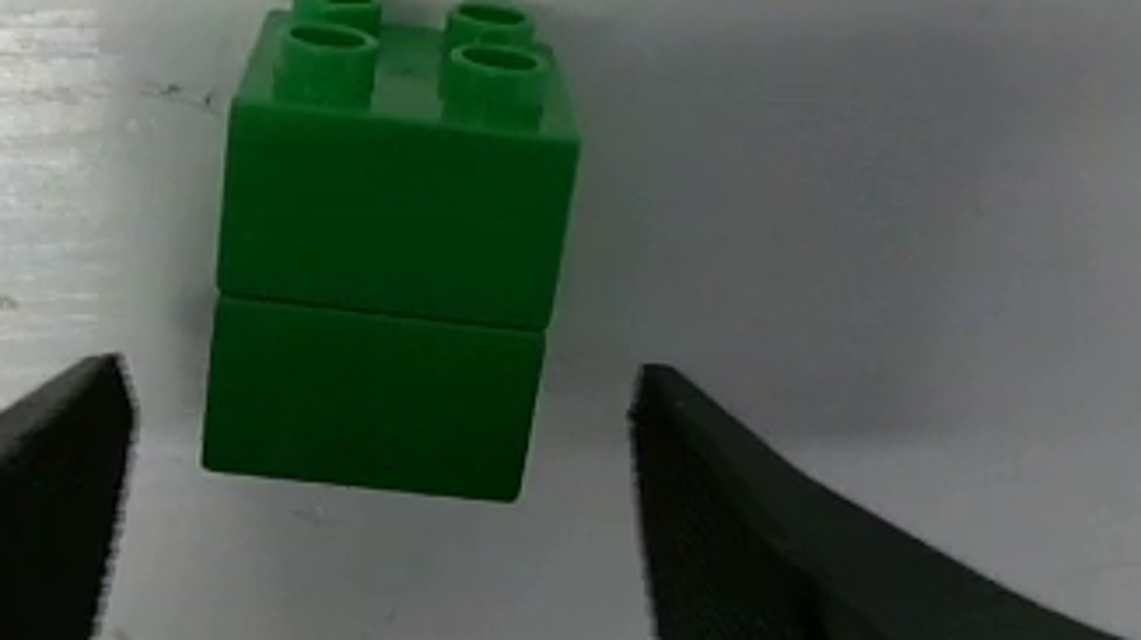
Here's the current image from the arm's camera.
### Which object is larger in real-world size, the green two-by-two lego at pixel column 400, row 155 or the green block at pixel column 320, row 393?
green two-by-two lego

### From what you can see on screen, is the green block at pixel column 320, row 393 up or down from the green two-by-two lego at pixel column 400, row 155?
down

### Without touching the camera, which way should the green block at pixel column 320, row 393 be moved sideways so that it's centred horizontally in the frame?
right

